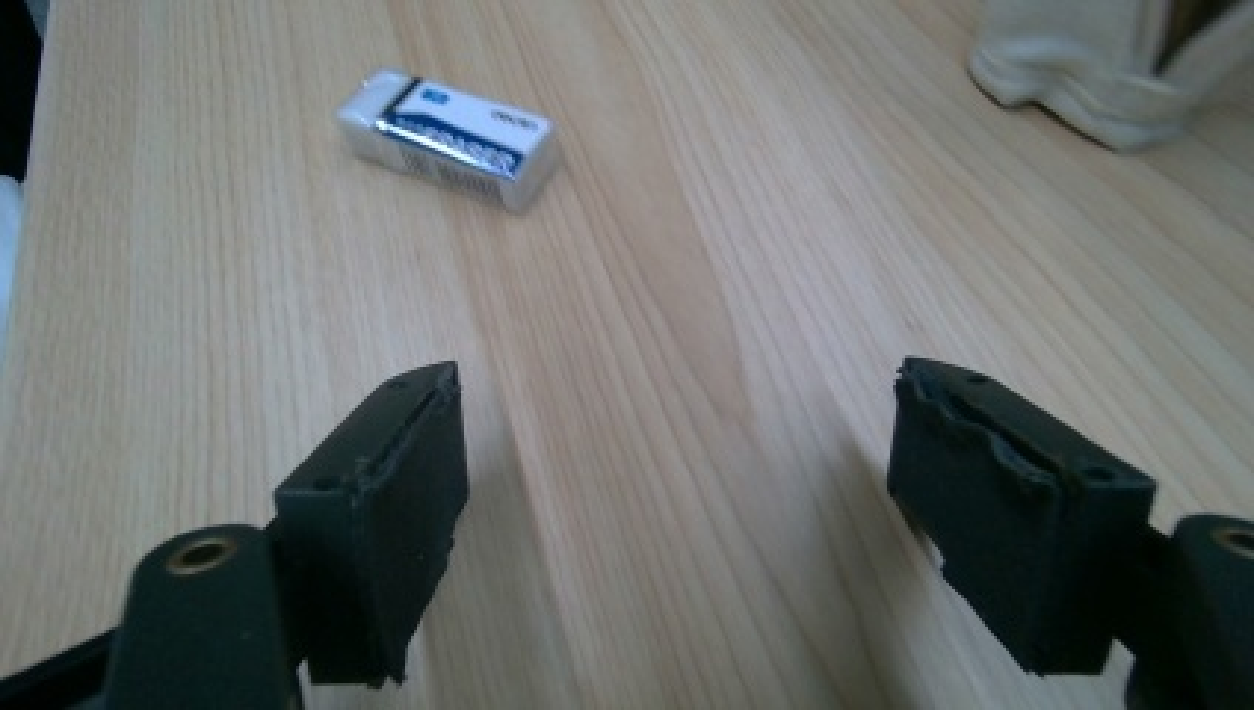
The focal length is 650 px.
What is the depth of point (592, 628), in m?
0.093
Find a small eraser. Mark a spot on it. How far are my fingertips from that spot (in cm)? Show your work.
Where the fingertips would meet: pixel (676, 392), depth ≈ 11.2 cm
Small eraser: pixel (430, 128), depth ≈ 12.7 cm
Forward = object depth − fingertip depth = 12.7 − 11.2 = 1.5 cm
Right of the fingertips ≈ -4.8 cm
Down from the fingertips ≈ -5.1 cm
Distance = √(forward² + right² + down²) = √(1.5² + (-4.8)² + (-5.1)²) = 7.2 cm
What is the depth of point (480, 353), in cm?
11.6
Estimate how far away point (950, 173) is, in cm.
13.8
